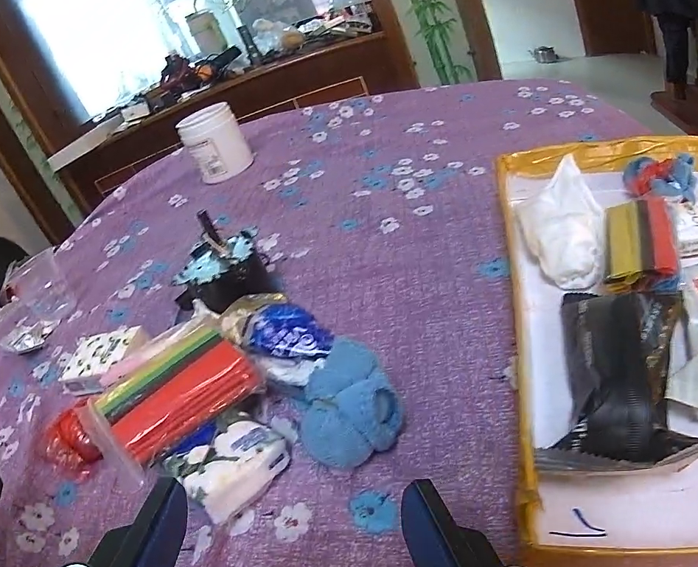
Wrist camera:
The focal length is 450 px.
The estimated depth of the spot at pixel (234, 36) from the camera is 130 cm.
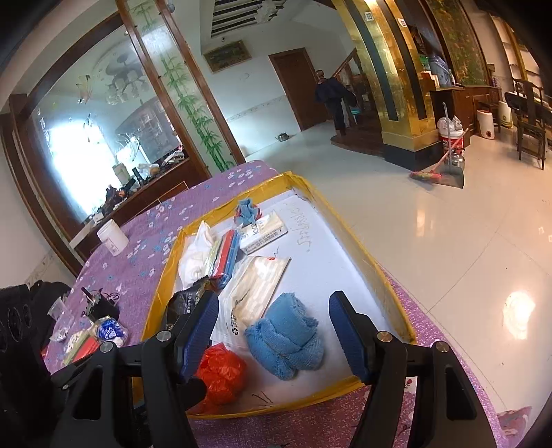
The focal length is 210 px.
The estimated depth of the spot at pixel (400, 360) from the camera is 6 cm.
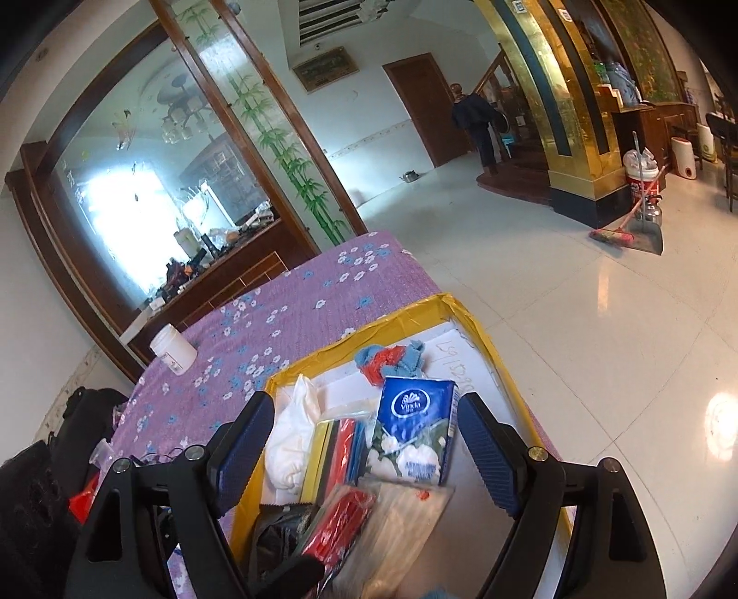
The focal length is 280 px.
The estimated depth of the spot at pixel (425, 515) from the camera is 15 cm.
